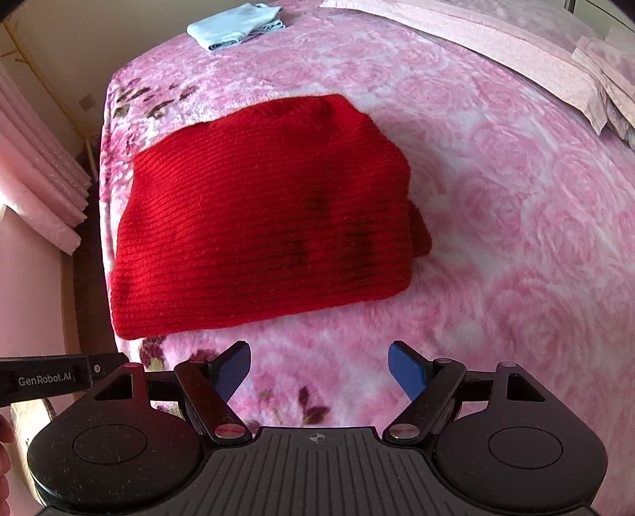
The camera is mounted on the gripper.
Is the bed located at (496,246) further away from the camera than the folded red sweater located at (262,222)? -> yes
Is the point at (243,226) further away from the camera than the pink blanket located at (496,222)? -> no
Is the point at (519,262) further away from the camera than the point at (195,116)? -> no
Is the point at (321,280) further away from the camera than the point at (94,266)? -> no
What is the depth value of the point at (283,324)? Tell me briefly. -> It's about 10.0 inches away.
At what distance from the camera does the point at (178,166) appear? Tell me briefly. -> The camera is 10.4 inches from the point at (178,166).
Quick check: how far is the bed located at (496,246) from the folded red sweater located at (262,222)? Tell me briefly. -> Straight line: 9.5 inches.
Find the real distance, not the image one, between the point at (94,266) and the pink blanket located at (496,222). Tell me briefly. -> My estimate is 55.0 inches.
